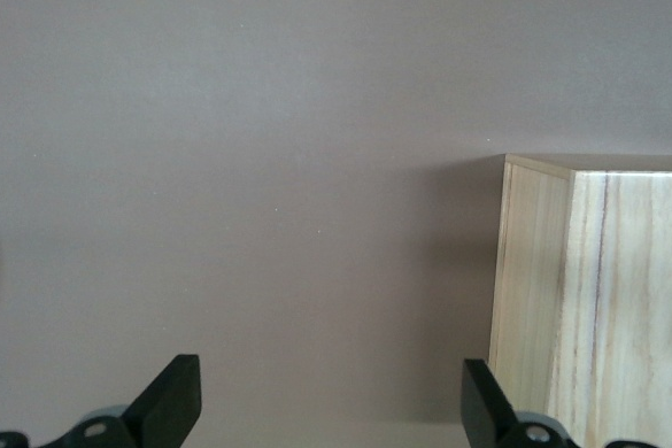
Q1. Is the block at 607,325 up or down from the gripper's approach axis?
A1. down

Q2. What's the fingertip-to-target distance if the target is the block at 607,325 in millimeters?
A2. 344 mm

